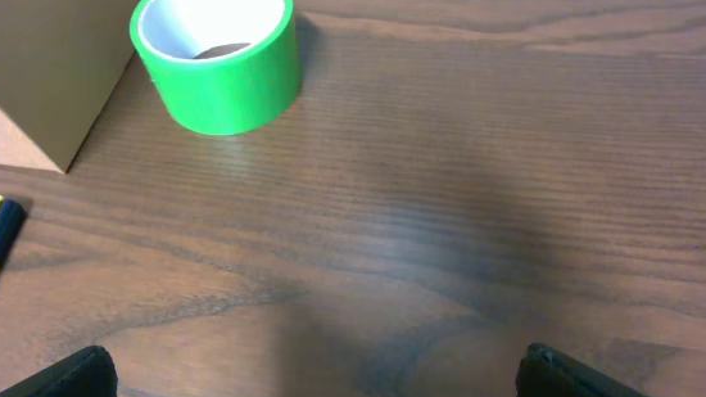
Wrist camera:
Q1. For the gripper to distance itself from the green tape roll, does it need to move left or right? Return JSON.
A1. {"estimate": "right"}

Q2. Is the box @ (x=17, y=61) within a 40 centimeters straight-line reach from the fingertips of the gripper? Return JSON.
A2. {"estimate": true}

